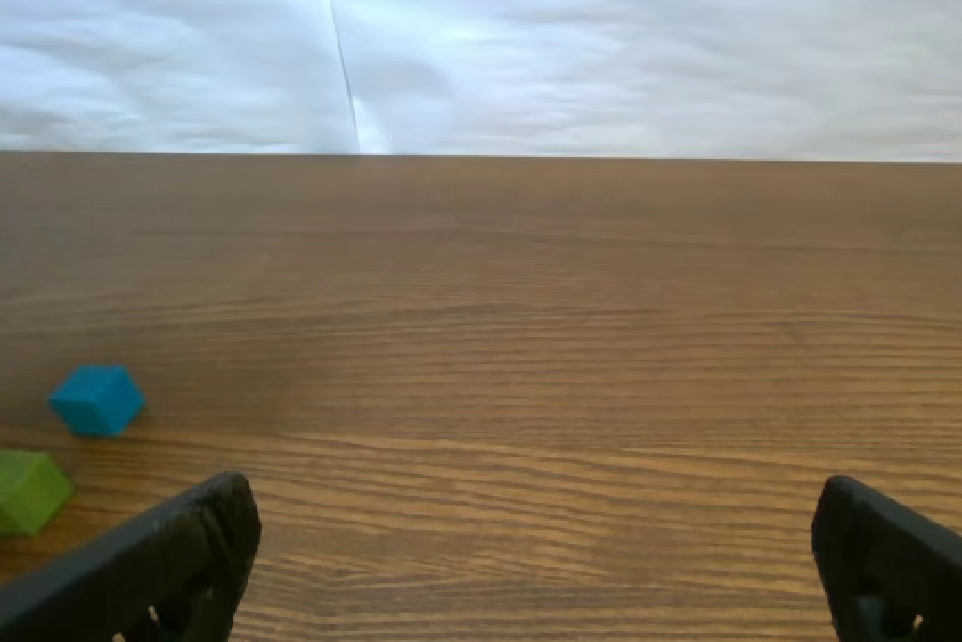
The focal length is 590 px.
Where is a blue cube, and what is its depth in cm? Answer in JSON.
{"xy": [97, 398], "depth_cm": 30.0}
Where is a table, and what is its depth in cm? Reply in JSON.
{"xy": [642, 357], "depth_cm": 35.7}
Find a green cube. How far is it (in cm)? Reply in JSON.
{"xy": [15, 491], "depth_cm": 25.0}
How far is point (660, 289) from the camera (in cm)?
41.3
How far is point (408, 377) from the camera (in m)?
0.345
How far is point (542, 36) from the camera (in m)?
0.529
